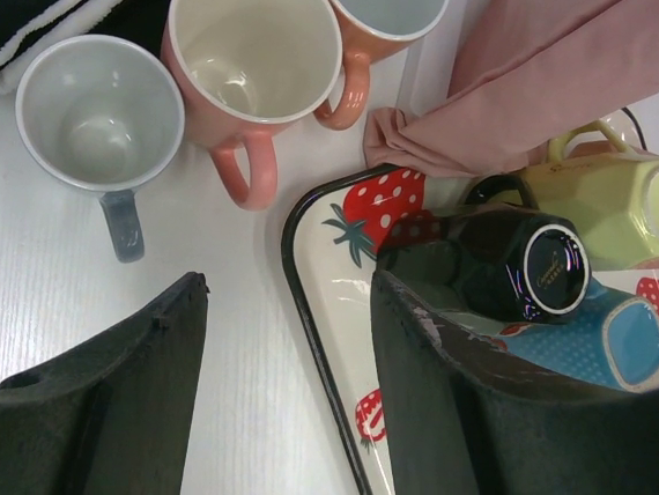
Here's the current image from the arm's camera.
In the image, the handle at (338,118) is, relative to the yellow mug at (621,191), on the left.
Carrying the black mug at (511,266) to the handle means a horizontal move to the left in the frame.
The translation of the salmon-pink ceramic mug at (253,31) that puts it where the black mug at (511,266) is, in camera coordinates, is 5.2 inches to the right, 5.1 inches down and 1.2 inches back.
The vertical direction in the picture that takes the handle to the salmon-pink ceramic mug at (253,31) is up.
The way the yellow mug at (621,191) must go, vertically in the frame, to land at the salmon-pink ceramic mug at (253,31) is up.
